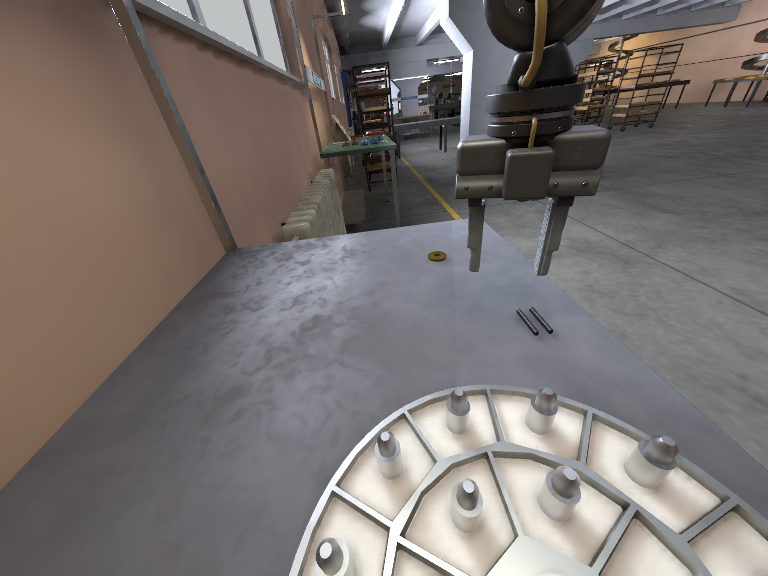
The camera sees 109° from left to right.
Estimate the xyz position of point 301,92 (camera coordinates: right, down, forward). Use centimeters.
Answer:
(-64.0, -151.7, 213.1)

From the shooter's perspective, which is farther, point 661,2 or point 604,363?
point 661,2

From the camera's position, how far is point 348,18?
6.72 m

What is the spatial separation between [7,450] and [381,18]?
978.0 cm

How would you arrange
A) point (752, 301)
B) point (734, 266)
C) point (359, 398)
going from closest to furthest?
1. point (359, 398)
2. point (752, 301)
3. point (734, 266)

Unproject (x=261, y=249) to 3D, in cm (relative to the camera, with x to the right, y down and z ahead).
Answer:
(-30.2, -9.5, 67.8)

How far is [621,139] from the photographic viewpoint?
6031 mm

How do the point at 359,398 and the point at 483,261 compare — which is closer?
the point at 359,398

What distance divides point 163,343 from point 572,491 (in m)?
0.51

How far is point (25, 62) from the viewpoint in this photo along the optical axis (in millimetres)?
362

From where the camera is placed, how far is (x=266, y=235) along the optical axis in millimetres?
1085

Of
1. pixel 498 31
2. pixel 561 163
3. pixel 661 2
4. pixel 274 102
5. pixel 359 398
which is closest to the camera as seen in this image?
pixel 498 31

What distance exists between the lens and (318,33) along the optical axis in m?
3.83

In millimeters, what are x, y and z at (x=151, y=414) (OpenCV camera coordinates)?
(-260, 141, 307)

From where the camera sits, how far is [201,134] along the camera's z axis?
0.74 m

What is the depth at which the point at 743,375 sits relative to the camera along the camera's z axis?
1.17 metres

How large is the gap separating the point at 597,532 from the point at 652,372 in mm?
202

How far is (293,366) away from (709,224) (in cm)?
354.9

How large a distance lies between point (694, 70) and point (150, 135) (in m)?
18.69

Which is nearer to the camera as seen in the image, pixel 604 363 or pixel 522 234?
pixel 604 363

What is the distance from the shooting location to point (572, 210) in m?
2.91

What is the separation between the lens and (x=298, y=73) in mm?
2202

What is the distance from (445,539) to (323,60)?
17.321 feet
